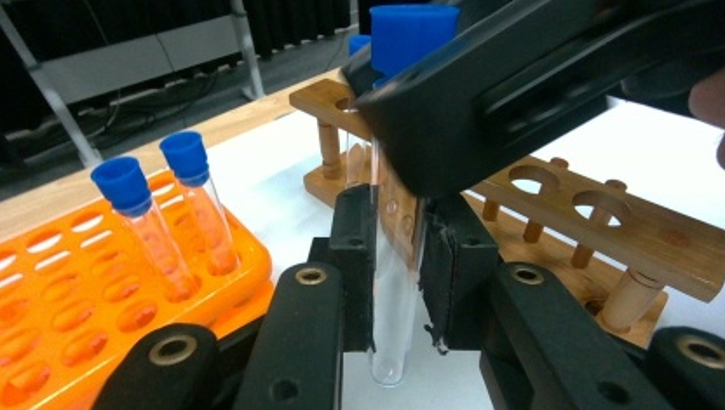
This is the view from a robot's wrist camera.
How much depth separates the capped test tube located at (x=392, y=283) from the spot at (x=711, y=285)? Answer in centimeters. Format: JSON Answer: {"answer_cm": 4.4}
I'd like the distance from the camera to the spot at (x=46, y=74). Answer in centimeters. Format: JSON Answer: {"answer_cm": 126.6}
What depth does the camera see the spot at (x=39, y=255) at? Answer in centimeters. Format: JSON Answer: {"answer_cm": 20.5}
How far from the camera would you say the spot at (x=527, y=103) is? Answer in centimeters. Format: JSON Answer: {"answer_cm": 6.5}
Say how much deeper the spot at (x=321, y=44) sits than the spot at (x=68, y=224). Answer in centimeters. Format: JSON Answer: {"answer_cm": 217.5}
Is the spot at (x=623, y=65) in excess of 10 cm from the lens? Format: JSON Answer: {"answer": false}
